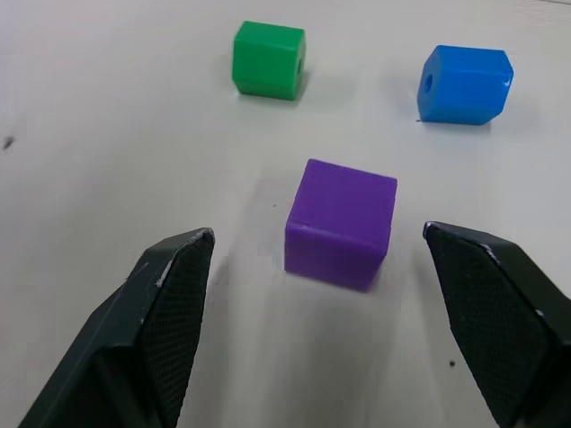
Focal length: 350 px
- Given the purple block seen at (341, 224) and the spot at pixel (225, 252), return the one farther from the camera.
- the spot at pixel (225, 252)
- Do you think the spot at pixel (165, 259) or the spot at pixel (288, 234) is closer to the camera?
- the spot at pixel (165, 259)
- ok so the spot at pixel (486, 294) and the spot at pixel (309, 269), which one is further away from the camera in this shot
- the spot at pixel (309, 269)
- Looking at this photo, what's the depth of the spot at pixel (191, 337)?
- 8.0 centimetres
